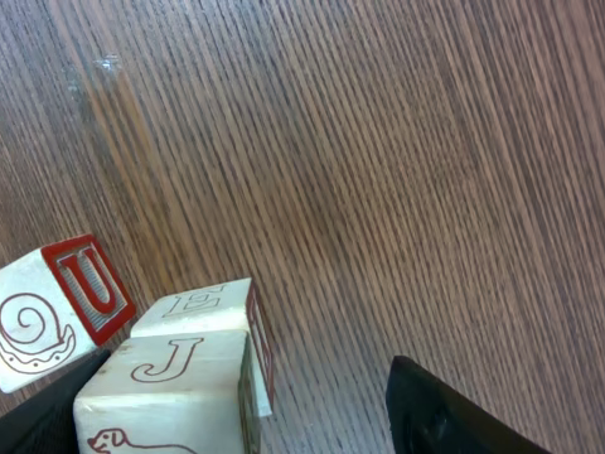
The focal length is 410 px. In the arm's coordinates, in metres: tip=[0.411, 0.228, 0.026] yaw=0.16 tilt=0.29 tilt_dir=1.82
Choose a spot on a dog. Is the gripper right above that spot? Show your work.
Dog: pixel (180, 386)
Going straight down, the gripper lands at: (248, 375)
Gap right in the picture ~ -0.012 m
Gap up in the picture ~ 0.009 m (measured parallel to the ground, though from here the point appears below the landing spot)
Picture right, in the arm's axes = (cos(yaw), sin(yaw)) = (cos(0.16), sin(0.16)) = (0.987, 0.159)
Picture up, in the arm's axes = (-sin(yaw), cos(yaw)) = (-0.159, 0.987)
Move = gap right * picture right + gap up * picture up = -0.012 * (0.987, 0.159) + 0.009 * (-0.159, 0.987) = (-0.013, 0.007) m
New position = tip + move = (0.411, 0.228) + (-0.013, 0.007) = (0.398, 0.235) m
Length of the move = sqrt((-0.013)**2 + 0.007**2) = 0.015 m
Lined up (within 0.02 m)? 0.015 < 0.02, so yes
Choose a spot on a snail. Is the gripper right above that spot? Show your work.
Snail: pixel (39, 314)
Going straight down, the gripper lands at: (248, 375)
Gap right in the picture ~ -0.054 m
Gap up in the picture ~ 0.010 m
Picture right, in the arm's axes = (cos(yaw), sin(yaw)) = (cos(0.16), sin(0.16)) = (0.987, 0.159)
Picture up, in the arm's axes = (-sin(yaw), cos(yaw)) = (-0.159, 0.987)
Move = gap right * picture right + gap up * picture up = -0.054 * (0.987, 0.159) + 0.010 * (-0.159, 0.987) = (-0.055, 0.001) m
New position = tip + move = (0.411, 0.228) + (-0.055, 0.001) = (0.356, 0.229) m
Length of the move = sqrt((-0.055)**2 + 0.001**2) = 0.055 m
Lined up (within 0.02 m)? 0.055 >= 0.02, so no
